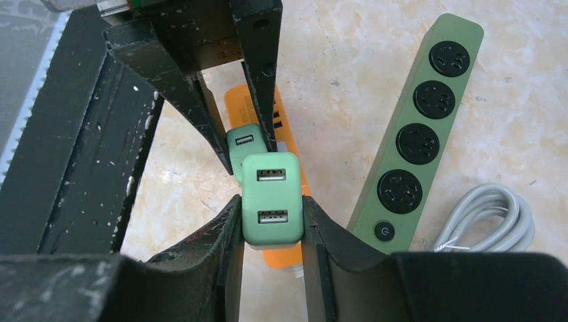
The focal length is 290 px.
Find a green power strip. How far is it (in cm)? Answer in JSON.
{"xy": [383, 223], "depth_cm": 22.8}
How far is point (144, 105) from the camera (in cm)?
28.5
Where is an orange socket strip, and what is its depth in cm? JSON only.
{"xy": [280, 258], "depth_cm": 21.9}
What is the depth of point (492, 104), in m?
0.283
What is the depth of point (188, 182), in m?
0.269
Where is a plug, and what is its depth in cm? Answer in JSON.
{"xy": [272, 221], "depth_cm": 11.8}
